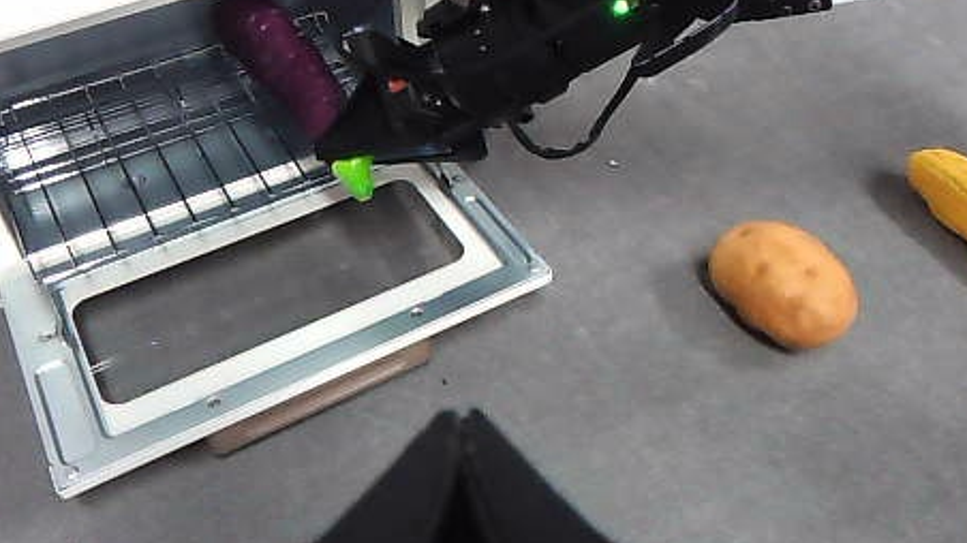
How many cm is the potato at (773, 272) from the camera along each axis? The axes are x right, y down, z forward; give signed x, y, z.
[18.0, 1.5, 55.8]

